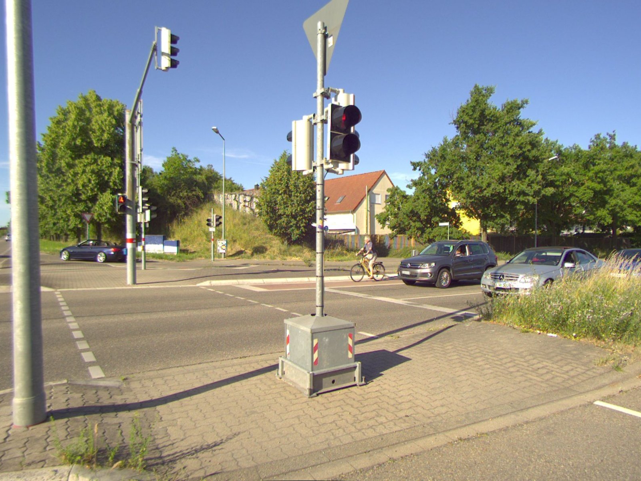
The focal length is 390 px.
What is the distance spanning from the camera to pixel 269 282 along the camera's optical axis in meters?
13.9

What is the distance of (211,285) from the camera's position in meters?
12.9

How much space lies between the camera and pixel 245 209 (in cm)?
3369

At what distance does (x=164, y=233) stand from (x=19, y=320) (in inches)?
899

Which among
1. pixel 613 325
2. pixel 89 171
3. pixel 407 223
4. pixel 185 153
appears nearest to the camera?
pixel 613 325

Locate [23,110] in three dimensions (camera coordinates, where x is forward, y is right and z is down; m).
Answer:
(2.70, -2.08, -0.87)

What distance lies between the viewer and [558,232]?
1813 inches

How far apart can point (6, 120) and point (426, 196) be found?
34.6m

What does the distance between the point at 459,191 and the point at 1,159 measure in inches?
1253

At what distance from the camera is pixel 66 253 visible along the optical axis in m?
23.4

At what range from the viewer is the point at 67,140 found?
96.5ft

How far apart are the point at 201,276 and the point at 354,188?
4352 centimetres

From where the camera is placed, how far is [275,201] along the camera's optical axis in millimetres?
29518

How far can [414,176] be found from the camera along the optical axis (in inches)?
1279

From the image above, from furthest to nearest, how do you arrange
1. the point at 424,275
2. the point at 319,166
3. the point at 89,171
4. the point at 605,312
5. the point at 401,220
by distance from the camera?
the point at 401,220, the point at 89,171, the point at 424,275, the point at 605,312, the point at 319,166

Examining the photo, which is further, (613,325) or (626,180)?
(626,180)

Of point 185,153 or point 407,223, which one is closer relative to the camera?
point 407,223

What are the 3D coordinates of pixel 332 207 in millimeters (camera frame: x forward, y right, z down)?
(55689, 1659, -4488)

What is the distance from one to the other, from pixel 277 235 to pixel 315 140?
26961 millimetres

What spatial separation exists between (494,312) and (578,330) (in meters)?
1.38

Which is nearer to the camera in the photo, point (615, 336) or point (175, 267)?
point (615, 336)

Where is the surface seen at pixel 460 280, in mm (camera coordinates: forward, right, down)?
(15774, 5519, 1534)

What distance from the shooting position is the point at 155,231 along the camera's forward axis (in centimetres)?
3344
